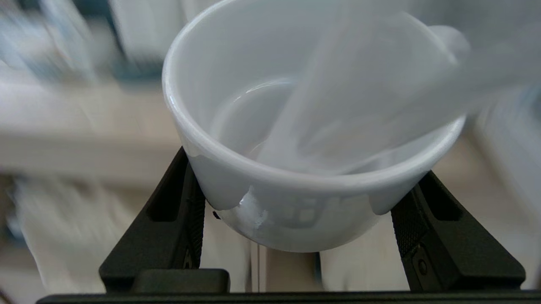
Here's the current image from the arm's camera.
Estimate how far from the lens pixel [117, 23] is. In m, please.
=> Looks like 0.695 m.
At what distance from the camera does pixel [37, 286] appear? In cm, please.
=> About 80.6 cm.
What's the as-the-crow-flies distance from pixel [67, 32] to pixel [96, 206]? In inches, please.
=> My estimate is 17.3 in.
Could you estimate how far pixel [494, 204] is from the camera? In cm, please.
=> Somewhere near 43.1 cm.
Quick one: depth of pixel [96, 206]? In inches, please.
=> Around 29.3 in.
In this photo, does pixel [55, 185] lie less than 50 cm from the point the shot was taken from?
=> Nope.
